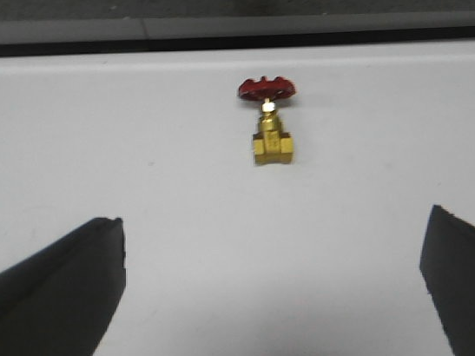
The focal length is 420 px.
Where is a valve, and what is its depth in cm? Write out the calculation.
Position in the image: (273, 144)
Edge pixels: (267, 78), (267, 163)
Span in the image = 163 - 78 = 85 px
True span ≈ 7.4 cm
Distance = focal length × true span / span in the image = 420 × 7.4 / 85 = 36.6 cm
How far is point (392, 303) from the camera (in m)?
0.341
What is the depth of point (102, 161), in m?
0.370
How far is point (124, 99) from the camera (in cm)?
39.5
